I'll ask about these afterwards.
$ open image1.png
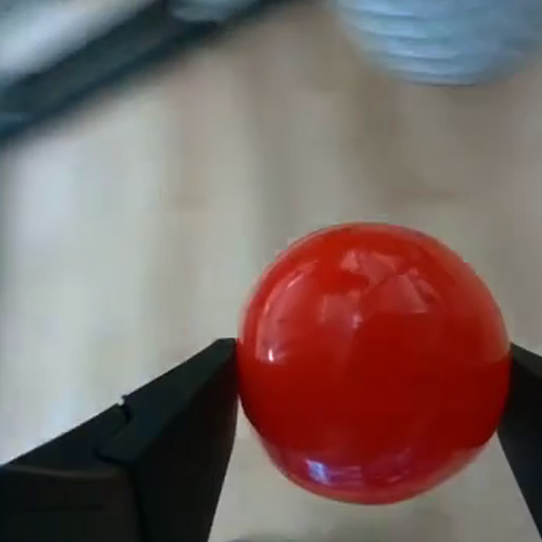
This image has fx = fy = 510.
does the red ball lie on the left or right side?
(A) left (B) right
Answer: B
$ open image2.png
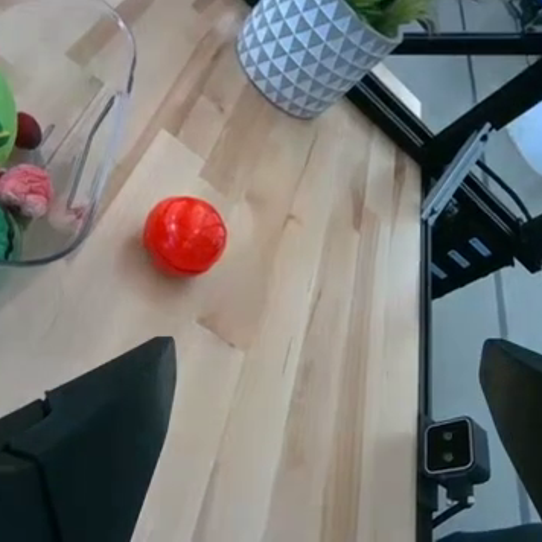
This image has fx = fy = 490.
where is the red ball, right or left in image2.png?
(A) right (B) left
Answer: B
